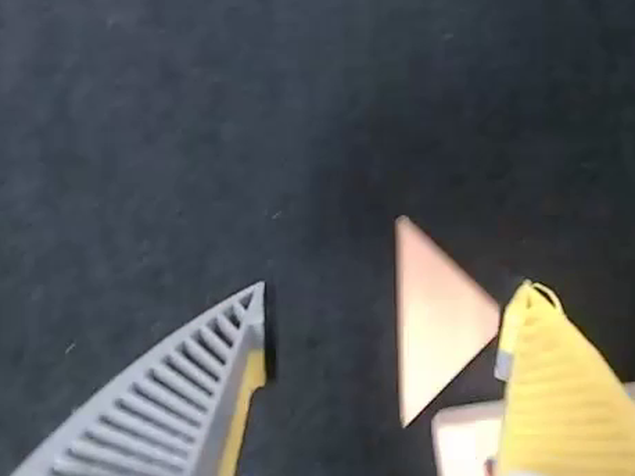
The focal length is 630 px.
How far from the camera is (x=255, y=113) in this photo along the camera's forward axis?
5.46 inches

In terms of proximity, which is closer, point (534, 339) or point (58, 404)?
point (534, 339)

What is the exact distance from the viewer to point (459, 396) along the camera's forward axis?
149mm

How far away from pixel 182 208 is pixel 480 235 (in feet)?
0.222

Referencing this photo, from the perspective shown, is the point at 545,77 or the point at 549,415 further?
the point at 545,77

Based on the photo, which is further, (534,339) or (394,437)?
(394,437)

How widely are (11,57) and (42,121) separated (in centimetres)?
1.5

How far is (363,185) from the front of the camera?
141 mm

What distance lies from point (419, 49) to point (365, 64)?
0.040 ft

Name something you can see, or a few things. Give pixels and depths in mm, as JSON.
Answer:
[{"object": "tan triangle", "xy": [440, 318], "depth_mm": 146}]

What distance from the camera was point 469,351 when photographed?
0.481 feet

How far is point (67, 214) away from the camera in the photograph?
143 millimetres

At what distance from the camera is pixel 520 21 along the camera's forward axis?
0.134 metres

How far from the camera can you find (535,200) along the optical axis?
141 mm

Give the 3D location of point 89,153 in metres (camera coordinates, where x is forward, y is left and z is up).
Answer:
(0.141, 0.051, 0.019)

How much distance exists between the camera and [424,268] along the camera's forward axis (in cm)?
14.5

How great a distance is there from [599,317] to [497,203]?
3.5 centimetres

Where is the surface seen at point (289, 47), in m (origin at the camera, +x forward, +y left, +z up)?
(0.136, 0.006, 0.042)
